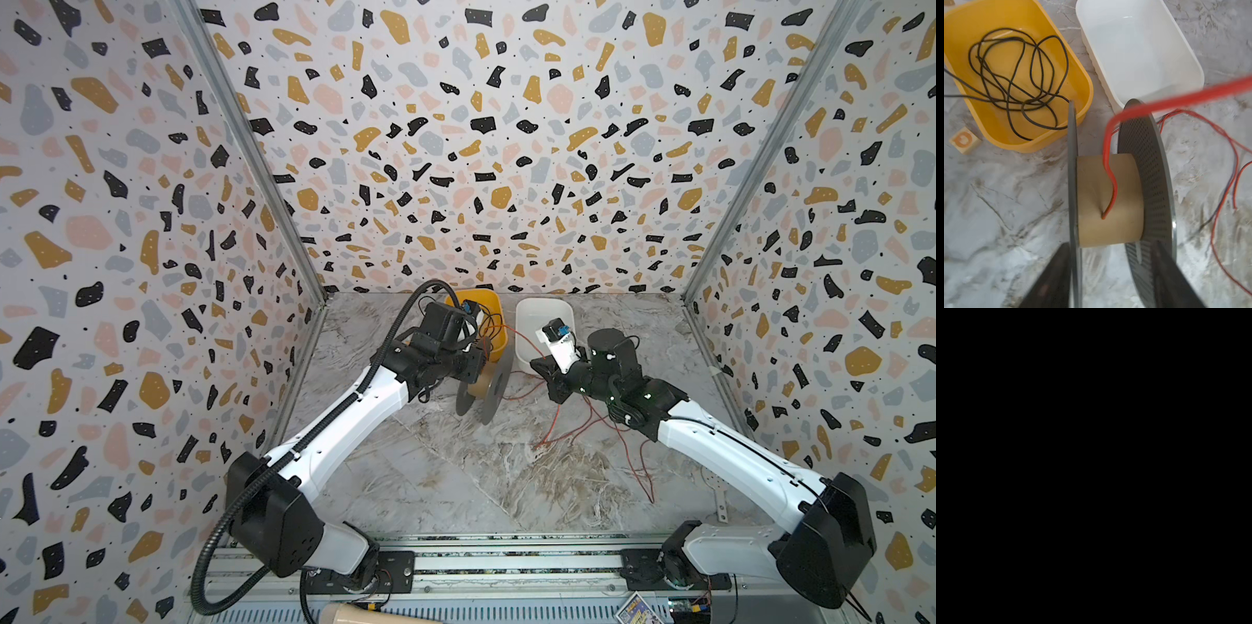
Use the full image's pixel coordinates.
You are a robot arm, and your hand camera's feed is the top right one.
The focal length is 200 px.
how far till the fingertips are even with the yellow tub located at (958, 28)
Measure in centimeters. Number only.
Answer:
29.9
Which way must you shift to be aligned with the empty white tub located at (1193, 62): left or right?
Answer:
right
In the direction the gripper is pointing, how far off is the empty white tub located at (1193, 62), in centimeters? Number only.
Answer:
29.3
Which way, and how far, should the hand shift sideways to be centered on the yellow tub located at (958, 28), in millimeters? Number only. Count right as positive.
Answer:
-242
